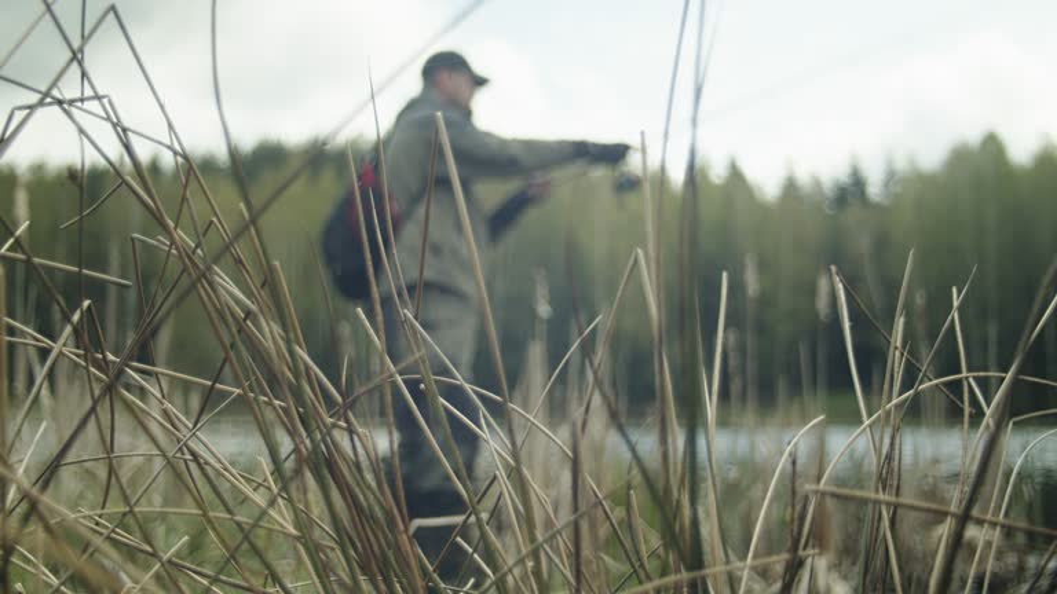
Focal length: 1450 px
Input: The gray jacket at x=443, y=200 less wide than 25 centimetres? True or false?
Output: false
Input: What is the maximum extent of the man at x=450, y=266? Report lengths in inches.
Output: approx. 68.2 inches
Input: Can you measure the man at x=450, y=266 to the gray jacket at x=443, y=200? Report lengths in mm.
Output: approx. 234 millimetres
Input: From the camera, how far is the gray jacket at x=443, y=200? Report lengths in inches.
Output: approx. 200.7 inches
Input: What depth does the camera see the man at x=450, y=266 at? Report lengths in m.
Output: approx. 5.090 metres
